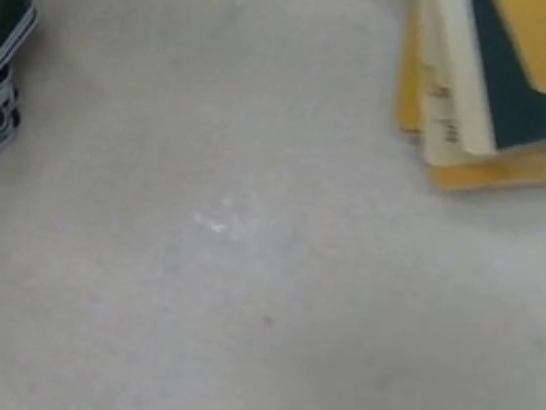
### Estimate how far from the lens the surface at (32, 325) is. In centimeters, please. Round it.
24 centimeters

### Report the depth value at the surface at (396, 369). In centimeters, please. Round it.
22 centimeters

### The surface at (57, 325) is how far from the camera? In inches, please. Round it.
9 inches

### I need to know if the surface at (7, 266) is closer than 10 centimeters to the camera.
No

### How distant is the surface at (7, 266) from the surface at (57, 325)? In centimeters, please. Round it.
2 centimeters

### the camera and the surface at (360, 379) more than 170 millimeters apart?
Yes

